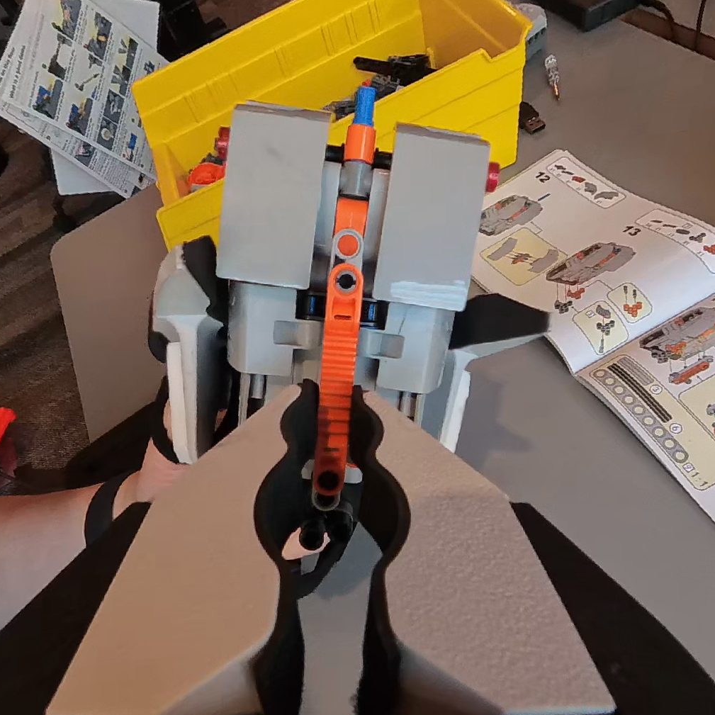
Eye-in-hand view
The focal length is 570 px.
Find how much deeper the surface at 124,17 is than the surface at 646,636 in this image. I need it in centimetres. About 138.8cm.
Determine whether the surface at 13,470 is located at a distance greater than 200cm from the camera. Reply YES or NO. NO.
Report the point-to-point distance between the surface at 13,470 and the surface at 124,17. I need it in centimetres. About 113.0cm.
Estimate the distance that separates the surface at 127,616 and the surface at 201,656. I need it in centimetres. About 1.3cm.
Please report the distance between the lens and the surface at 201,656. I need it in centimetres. About 6.5cm.
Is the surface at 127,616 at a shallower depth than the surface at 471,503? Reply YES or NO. YES.
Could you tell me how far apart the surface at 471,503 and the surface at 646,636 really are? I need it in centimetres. About 3.2cm.
